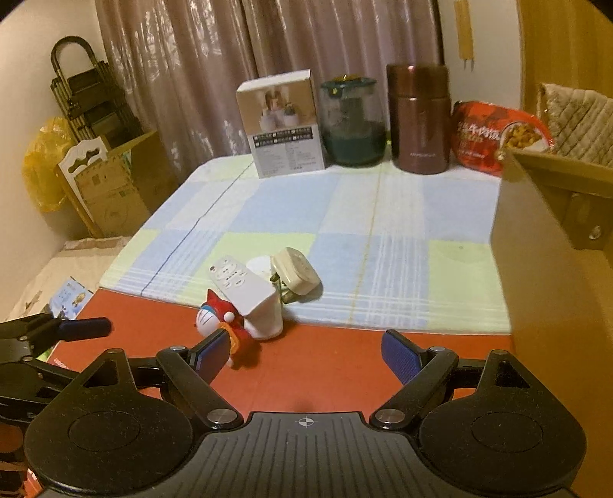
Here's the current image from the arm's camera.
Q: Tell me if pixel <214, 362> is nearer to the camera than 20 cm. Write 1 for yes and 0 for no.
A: 1
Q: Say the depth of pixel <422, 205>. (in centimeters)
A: 39.0
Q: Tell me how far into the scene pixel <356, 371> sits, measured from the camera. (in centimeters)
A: 23.7
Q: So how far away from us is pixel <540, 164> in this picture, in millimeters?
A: 216
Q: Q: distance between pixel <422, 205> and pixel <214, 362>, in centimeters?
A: 37.1
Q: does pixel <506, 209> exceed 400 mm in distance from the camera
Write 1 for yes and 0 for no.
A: 0
